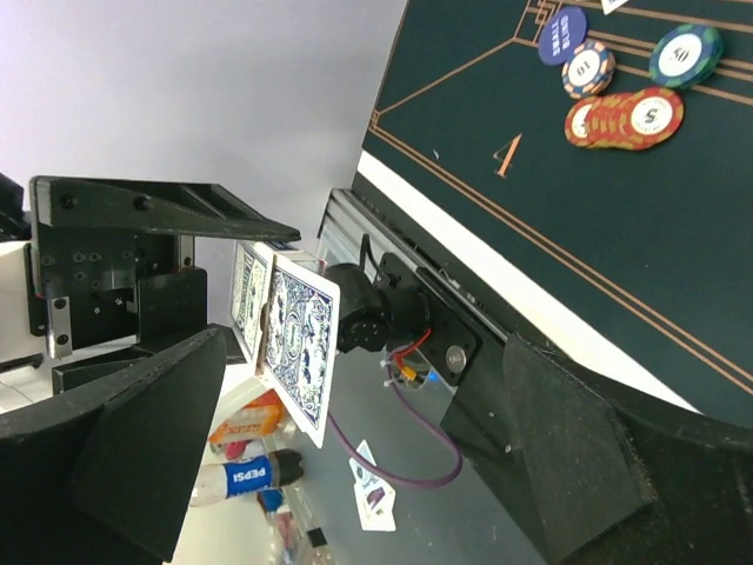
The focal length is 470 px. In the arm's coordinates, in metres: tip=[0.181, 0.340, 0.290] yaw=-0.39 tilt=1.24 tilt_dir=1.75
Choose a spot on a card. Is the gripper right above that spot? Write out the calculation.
Card: at (304, 300)
Going straight down, the gripper lands at: (730, 323)
Gap right in the picture: about -0.054 m
Gap up in the picture: about 0.012 m
Picture right, in the arm's axes = (cos(yaw), sin(yaw)) = (cos(-0.39), sin(-0.39)) = (0.925, -0.380)
Picture up, in the arm's axes = (-sin(yaw), cos(yaw)) = (0.380, 0.925)
Move = gap right * picture right + gap up * picture up = -0.054 * (0.925, -0.380) + 0.012 * (0.380, 0.925) = (-0.045, 0.032) m
New position = tip + move = (0.181, 0.340) + (-0.045, 0.032) = (0.136, 0.372) m
Length of the move = sqrt((-0.045)^2 + 0.032^2) = 0.055 m
Lined up (within 0.02 m)? 0.055 >= 0.02, so no
